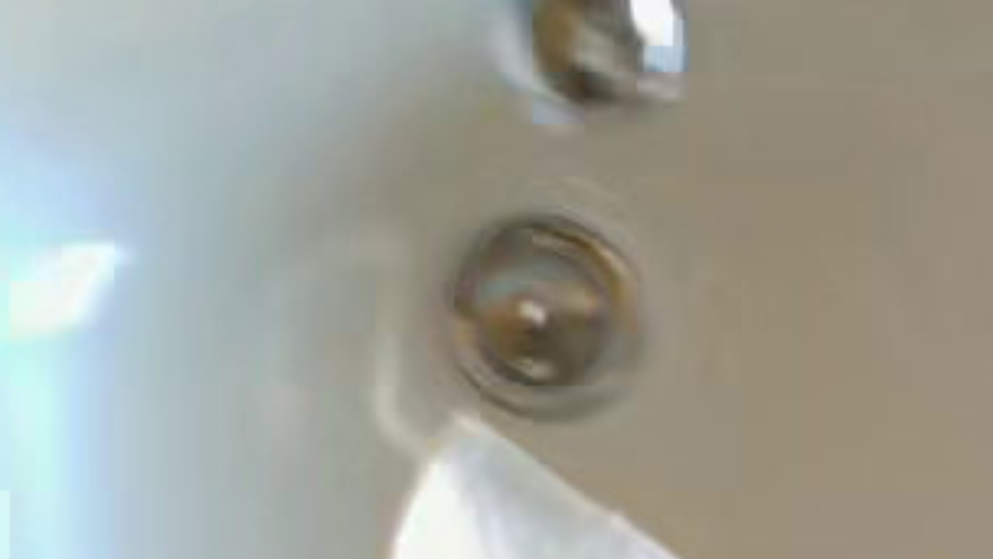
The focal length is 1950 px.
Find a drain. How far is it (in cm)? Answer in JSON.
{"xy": [540, 292], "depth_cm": 51.7}
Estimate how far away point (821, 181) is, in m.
0.512
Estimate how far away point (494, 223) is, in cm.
52.0
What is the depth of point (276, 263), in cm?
52.0
